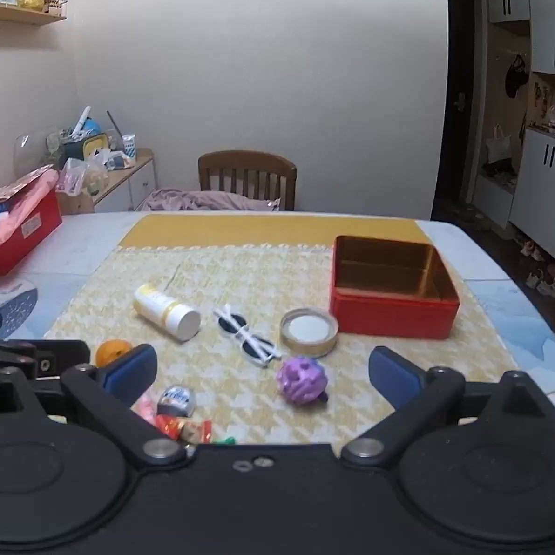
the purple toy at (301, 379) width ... 51 millimeters
